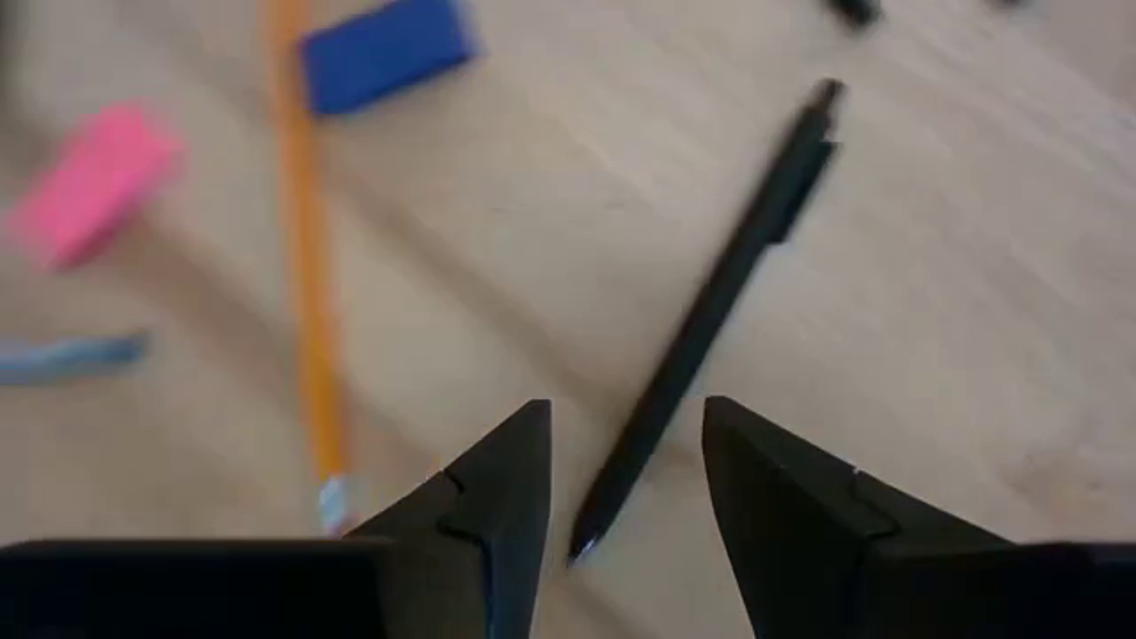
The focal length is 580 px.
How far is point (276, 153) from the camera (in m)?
0.168
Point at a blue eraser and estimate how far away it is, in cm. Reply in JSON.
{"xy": [384, 50], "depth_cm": 16.2}
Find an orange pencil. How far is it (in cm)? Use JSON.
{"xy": [304, 249], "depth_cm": 16.8}
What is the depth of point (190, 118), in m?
0.170
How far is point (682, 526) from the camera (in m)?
0.162
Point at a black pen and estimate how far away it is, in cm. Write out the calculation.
Position in the image: (710, 318)
Edges: (580, 556), (843, 83)
Apparent size = √((843 − 580)² + (556 − 83)²) = 541 px
Physical size ≈ 15.0 cm
Depth = focal length × physical size / apparent size = 580 × 15.0 / 541 = 16.1 cm
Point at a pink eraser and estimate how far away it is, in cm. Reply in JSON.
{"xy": [93, 181], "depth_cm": 17.1}
